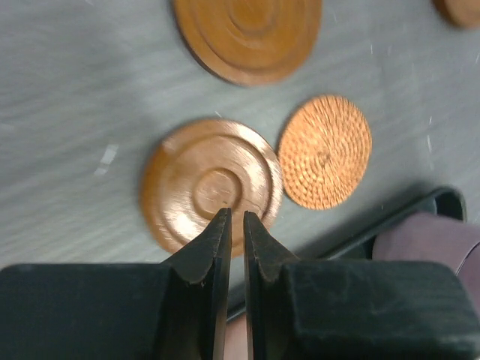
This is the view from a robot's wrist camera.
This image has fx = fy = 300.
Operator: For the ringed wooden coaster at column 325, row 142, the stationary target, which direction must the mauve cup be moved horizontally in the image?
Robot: left
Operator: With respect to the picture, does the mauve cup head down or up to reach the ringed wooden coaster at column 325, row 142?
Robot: up
